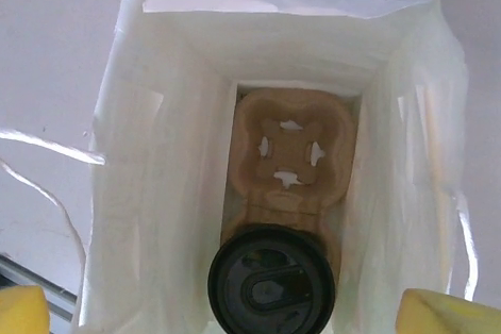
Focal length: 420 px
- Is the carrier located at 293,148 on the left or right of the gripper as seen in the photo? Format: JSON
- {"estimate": "right"}
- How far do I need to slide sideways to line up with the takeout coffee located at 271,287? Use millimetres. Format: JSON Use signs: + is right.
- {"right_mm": 35}
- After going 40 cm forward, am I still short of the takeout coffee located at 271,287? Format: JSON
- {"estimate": false}
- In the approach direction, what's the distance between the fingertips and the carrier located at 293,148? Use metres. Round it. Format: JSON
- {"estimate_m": 0.30}
